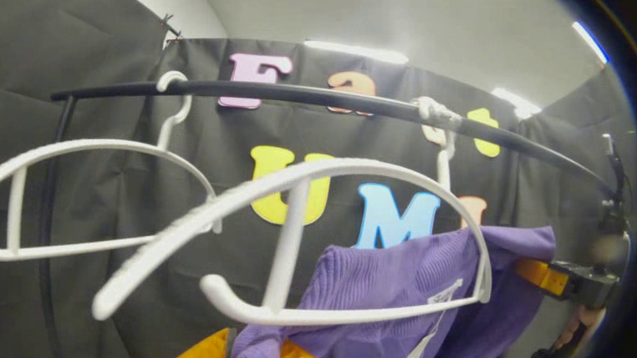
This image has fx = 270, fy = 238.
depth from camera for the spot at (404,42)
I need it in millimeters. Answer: I'd estimate 2681 mm.
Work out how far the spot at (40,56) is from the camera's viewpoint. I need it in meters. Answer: Looks like 0.40 m.
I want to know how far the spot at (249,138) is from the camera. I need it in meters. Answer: Roughly 1.03 m.
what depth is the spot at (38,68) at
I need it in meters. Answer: Roughly 0.41 m.
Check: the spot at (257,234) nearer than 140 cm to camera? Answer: yes
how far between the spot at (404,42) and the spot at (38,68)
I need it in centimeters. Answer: Best guess: 329 cm.
